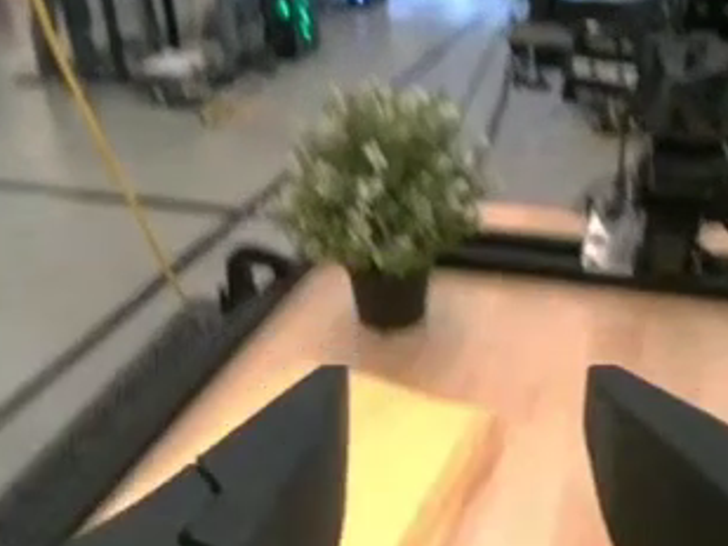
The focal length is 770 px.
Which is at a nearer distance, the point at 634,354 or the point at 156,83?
the point at 634,354

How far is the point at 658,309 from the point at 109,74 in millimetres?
4104

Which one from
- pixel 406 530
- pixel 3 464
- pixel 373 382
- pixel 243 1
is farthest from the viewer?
pixel 243 1

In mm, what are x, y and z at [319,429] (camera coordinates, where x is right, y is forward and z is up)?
(-5, 85, -17)

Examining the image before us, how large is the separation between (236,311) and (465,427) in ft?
0.878

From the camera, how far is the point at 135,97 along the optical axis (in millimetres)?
4242

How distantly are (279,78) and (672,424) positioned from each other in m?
4.499

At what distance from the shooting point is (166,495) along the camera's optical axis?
69 millimetres

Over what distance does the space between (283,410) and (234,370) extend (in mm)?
588

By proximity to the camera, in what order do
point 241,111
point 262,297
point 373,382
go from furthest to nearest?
point 241,111
point 262,297
point 373,382

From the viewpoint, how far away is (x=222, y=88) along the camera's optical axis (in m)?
4.252

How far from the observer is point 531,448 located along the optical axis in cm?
55.5

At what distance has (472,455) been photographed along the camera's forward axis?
52.9 cm

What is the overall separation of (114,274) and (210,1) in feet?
7.151

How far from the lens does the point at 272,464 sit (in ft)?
0.245

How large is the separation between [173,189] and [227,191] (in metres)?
0.230

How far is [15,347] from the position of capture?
7.080 feet

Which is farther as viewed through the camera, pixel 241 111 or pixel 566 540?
pixel 241 111

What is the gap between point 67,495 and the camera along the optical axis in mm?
520

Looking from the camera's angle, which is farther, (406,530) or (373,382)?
(373,382)

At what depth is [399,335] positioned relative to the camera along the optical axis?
2.287 ft

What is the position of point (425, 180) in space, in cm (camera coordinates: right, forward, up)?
(4.9, 59.6, 7.3)

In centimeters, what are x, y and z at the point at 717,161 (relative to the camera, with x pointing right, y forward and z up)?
(31.7, 66.6, 10.0)
